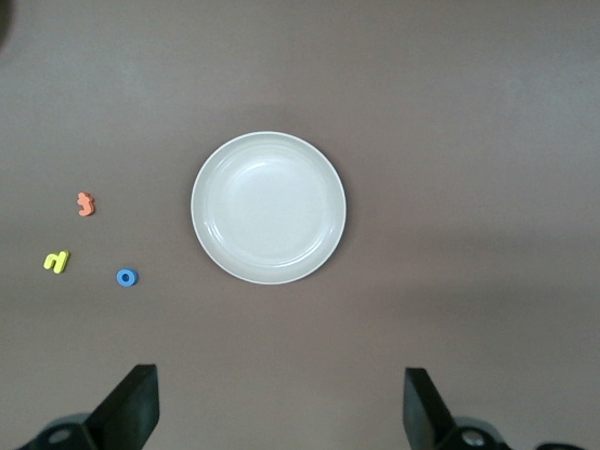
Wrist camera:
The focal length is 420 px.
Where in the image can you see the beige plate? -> (270, 208)
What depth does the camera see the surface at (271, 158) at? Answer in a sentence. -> That's 54 centimeters.
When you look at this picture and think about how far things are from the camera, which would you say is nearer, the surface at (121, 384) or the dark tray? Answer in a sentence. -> I can't answer that: there isn't a dark tray in the photo.
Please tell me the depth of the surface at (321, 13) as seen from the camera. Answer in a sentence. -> Its depth is about 51 centimeters.
